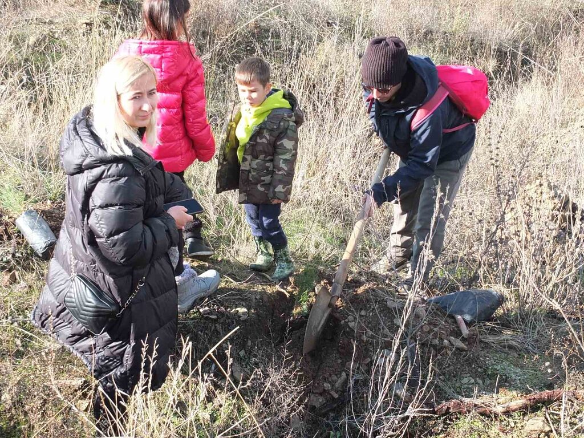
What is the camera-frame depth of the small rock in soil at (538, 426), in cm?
262.5
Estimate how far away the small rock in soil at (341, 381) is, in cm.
294.5
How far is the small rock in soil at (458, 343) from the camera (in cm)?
303.1
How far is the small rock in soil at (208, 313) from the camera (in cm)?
299.8
